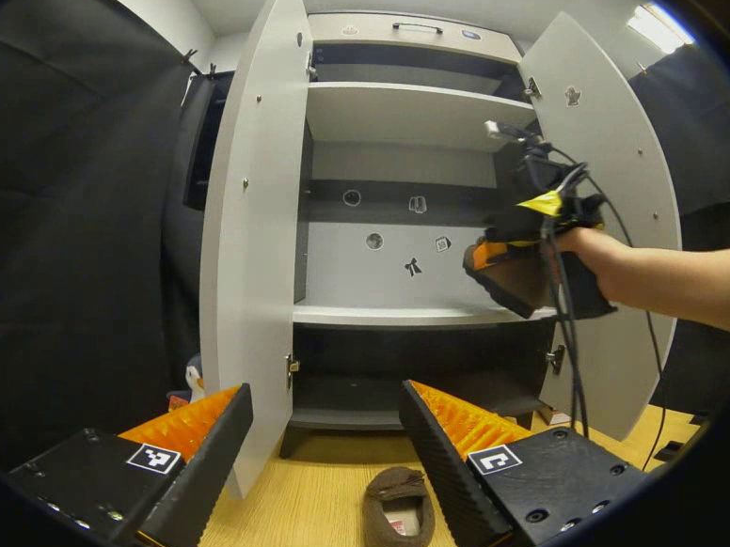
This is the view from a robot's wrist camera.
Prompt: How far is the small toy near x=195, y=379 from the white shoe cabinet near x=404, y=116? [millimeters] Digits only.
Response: 713

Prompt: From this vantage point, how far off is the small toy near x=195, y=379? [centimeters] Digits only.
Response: 43.4

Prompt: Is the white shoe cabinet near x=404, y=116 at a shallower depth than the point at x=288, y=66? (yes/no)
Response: no

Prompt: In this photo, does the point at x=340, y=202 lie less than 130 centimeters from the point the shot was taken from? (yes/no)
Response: yes

